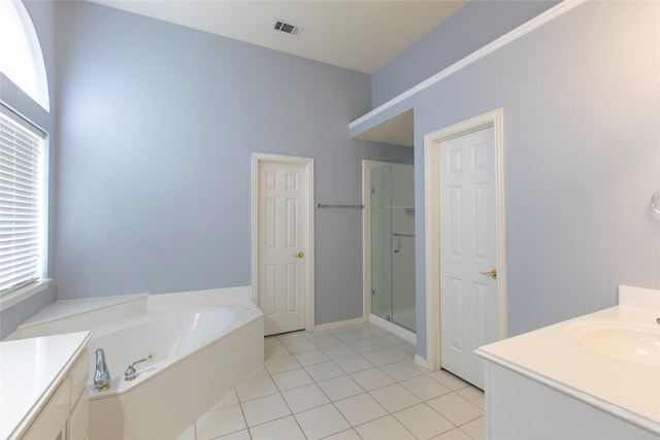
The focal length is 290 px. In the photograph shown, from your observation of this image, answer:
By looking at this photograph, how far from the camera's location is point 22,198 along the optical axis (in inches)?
76.0

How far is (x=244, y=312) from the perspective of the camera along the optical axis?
257 cm

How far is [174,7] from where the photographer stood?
8.36 feet

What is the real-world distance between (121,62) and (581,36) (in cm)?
336

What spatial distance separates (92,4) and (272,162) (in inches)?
78.3

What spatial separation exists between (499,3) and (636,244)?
2.05m

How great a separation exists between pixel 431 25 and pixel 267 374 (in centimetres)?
354

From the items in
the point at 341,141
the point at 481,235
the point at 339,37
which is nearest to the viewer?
the point at 481,235

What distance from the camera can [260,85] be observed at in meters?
3.13

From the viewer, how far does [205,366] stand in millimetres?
1913

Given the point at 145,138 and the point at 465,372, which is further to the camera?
the point at 145,138

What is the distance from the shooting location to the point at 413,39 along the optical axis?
3.05 metres

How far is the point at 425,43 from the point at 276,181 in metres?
2.13

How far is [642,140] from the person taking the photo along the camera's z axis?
131 centimetres

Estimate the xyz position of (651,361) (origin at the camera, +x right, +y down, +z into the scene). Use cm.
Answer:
(115, 51, 104)

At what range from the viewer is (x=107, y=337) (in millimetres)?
2100

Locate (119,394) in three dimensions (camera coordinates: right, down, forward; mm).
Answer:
(-1029, 850, 1410)

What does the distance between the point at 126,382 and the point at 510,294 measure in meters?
2.25

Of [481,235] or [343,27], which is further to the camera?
[343,27]

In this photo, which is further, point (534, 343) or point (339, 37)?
point (339, 37)

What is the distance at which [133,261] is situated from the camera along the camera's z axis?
8.48 feet

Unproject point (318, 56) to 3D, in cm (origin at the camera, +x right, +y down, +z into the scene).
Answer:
(-14, -189, 333)

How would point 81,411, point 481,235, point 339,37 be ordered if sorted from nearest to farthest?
point 81,411, point 481,235, point 339,37
